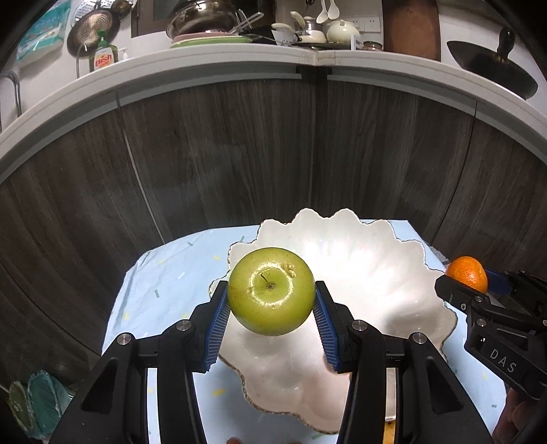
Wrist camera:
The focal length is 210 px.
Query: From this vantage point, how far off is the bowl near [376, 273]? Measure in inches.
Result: Roughly 11.1 inches.
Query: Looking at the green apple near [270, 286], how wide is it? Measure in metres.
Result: Roughly 0.043 metres.
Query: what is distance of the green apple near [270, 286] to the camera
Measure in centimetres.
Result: Roughly 9.5 centimetres.
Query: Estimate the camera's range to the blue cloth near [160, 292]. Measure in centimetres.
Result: Roughly 28.0 centimetres.
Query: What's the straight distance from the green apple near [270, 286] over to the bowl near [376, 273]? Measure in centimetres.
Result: Roughly 24.7 centimetres.
